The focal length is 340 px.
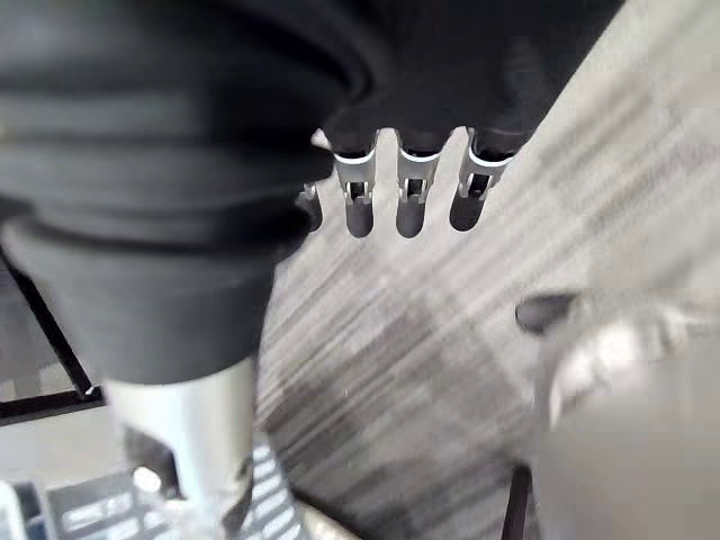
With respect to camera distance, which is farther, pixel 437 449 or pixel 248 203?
pixel 437 449

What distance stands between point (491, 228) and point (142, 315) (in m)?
0.583

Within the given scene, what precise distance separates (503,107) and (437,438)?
2.114ft

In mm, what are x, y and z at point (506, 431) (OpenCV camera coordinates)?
(258, 246, 564)

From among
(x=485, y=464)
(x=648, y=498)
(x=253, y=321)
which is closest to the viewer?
(x=253, y=321)

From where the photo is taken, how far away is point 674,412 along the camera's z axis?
0.172 metres

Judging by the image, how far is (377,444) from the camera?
67.5cm

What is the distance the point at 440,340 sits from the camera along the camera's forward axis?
2.007ft

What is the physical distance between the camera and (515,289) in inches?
21.89

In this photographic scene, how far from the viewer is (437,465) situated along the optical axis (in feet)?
2.039

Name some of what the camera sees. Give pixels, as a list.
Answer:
- basket (69,513)

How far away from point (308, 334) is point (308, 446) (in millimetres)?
249

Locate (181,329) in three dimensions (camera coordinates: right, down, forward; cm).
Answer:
(-3.3, 0.9, 6.6)

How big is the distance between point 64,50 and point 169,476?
10.9 cm

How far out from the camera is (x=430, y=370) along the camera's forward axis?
2.038ft

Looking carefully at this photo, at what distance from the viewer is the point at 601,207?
1.645ft

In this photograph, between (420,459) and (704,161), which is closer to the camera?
(704,161)

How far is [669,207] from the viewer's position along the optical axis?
1.525 feet
